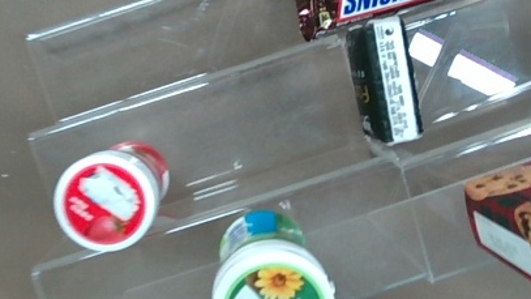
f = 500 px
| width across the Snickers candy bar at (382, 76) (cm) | 3.8 |
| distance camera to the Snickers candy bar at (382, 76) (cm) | 29.9 |
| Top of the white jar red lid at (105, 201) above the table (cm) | 17.1 |
